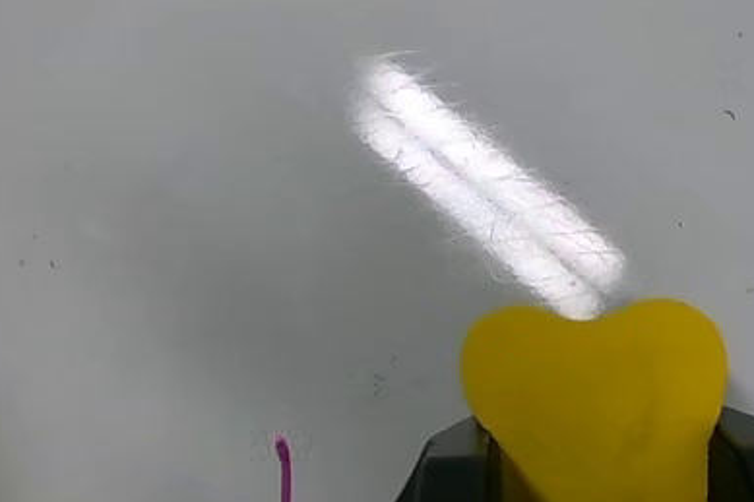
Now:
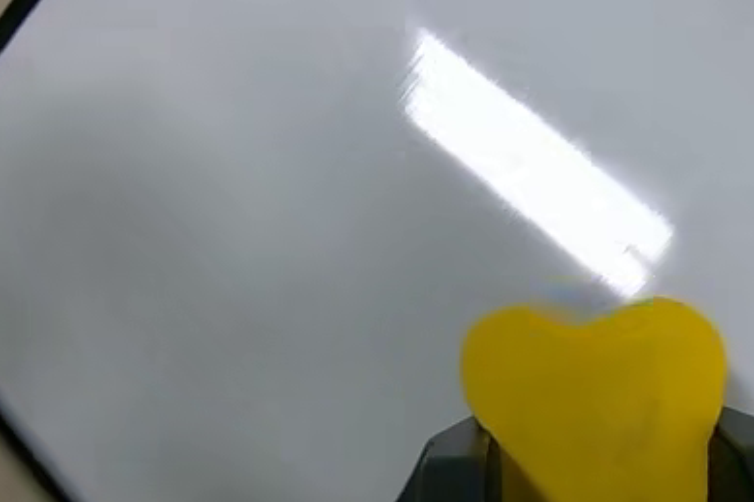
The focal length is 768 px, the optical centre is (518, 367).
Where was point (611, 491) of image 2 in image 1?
moved
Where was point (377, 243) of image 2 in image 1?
[202, 342]
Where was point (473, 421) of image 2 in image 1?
on the gripper
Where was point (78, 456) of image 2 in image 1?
out of view
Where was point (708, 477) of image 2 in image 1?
on the gripper
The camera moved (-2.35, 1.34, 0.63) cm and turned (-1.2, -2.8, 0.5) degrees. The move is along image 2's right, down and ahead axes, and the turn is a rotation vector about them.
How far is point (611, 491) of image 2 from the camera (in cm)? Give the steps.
Same point in image 1: it moved, so can't triangulate
Depth by eye ≈ 8.9 cm
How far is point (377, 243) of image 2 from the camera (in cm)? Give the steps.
Same point in image 1: (202, 342)
Lens distortion: small
Corrected for the turn = (202, 342) rotated by (1.2, 2.8, -0.5) degrees = (245, 329)
Disparity in x = 245 - 377 = -132 px
Pixels from centre = 245 - 518 = -273 px
Depth = (focal length × move right - pixels from centre × move ahead) / disparity = (768 × (-2.35) - (-273) × 0.63) / (-132) = (-1804.8 - (-171.99)) / (-132) = -1632.81 / (-132) = 12.4 cm
